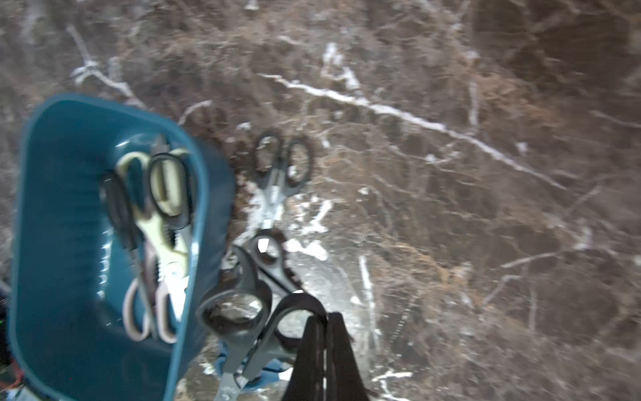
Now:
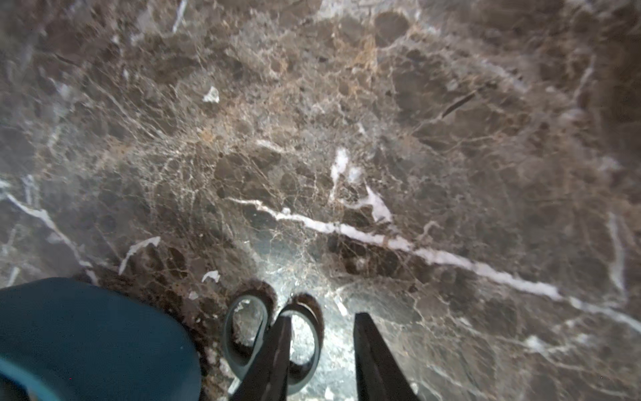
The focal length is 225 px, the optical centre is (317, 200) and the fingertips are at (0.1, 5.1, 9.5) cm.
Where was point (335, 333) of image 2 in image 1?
[320, 160]
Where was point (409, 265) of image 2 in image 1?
[367, 115]
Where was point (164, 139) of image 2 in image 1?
[217, 33]
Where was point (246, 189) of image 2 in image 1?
[271, 68]
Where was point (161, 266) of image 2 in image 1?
[209, 120]
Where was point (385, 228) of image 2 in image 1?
[354, 92]
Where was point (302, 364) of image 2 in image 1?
[298, 181]
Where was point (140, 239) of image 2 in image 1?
[195, 102]
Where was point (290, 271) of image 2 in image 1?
[295, 121]
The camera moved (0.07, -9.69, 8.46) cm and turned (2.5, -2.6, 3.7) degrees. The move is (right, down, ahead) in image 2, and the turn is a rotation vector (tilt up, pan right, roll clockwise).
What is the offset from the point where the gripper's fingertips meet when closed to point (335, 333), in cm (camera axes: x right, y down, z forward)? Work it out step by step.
Same point in image 1: (320, 160)
Lens distortion: small
Without the rotation = (320, 160) rotated by (-2.5, 2.6, -3.7) degrees = (328, 170)
Disparity in y = 170 − 333 = -163 px
Pixels from centre = 170 − 200 = -30 px
Depth = (focal length × move down − pixels from centre × move ahead) / disparity = (225 × (-9.69) − (-30) × 8.46) / (-163) = (-2180.25 − (-253.8)) / (-163) = -1926.45 / (-163) = 11.8 cm
Right of the camera ≈ 0.9 cm
Down from the camera ≈ 6.5 cm
From the fingertips = (right, down, depth) − fingertips = (0.9, 6.5, 11.8) − (0.1, 5.1, 9.5) = (0.8, 1.4, 2.3) cm
Is that point where the fingertips would close? no
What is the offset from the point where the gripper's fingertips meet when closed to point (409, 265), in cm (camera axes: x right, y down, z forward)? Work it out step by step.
Same point in image 1: (367, 115)
Lens distortion: small, but non-square pixels can throw off triangulation
Depth ≈ 11.7 cm
Right of the camera ≈ 4.8 cm
Down from the camera ≈ 3.2 cm
From the fingertips = (right, down, depth) − fingertips = (4.8, 3.2, 11.7) − (0.1, 5.1, 9.5) = (4.7, -1.9, 2.2) cm
Is that point where the fingertips would close? no
